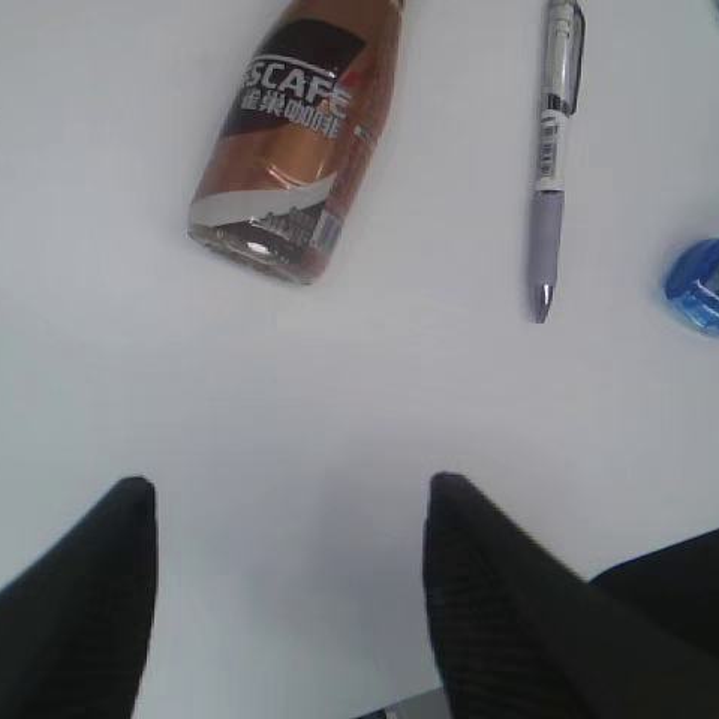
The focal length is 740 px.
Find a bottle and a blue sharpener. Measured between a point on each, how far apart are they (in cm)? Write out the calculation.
Bottle: pixel (294, 134), depth: about 25.9 cm
Blue sharpener: pixel (715, 285), depth: about 30.7 cm
Gap across the image: about 18.2 cm
Depth gap = 30.7 - 25.9 = 4.8 cm
Total distance = sqrt(gap across the image^2 + depth gap^2) = sqrt(18.2^2 + 4.8^2) = 18.8 cm
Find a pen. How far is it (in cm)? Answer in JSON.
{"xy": [553, 149], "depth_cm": 31.1}
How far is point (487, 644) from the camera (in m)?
0.090
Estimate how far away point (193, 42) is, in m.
0.314
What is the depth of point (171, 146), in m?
0.314
